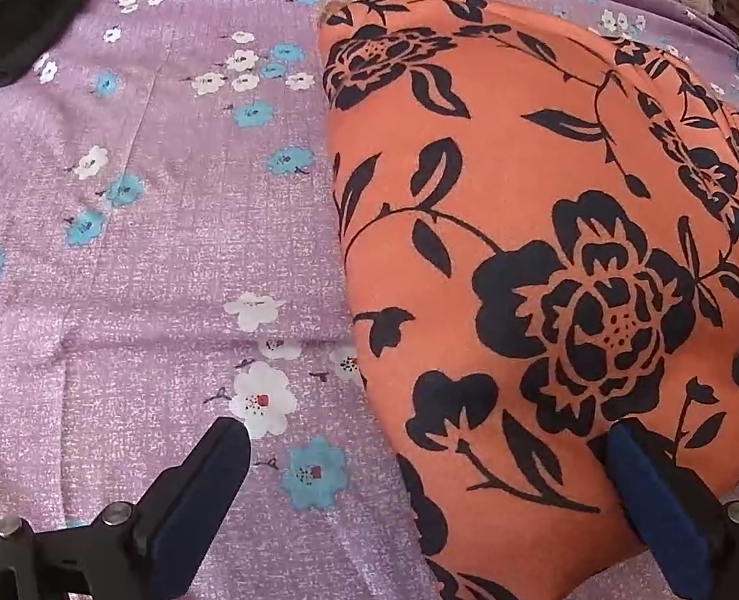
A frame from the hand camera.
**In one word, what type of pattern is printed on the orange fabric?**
Floral

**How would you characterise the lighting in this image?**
The scene is lit evenly enough for the colours and prints of the fabrics to be seen clearly.

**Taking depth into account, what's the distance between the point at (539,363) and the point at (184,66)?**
28.6 cm

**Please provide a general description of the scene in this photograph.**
An orange fabric item with a bold black print lies on a pale purple cloth decorated with small white and blue flowers. Two dark gripper fingers extend into the view from the lower left and lower right. Part of a dark object is also visible in the upper left corner.

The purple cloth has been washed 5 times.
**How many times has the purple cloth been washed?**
The purple cloth has been washed 5 times.

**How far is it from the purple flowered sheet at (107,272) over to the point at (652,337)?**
20.6 cm

